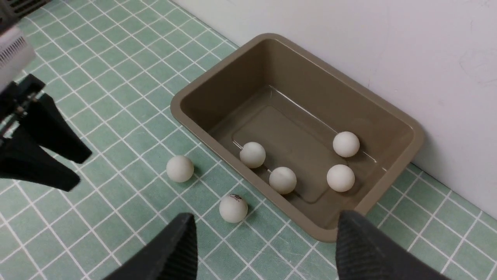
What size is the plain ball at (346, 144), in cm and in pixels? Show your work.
Real span ≈ 4.0 cm
Edges: (332, 144), (359, 144)
Apparent span = 359 - 332 = 27 px
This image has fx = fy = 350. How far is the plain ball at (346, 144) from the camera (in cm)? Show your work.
Depth = focal length * real span / apparent span = 350 * 4.0 / 27 = 51.9 cm
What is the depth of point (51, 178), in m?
0.32
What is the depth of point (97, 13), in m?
0.74
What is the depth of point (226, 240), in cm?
48.9
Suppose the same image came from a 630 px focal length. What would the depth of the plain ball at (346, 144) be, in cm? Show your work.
Depth = focal length * real span / apparent span = 630 * 4.0 / 27 = 93.3 cm
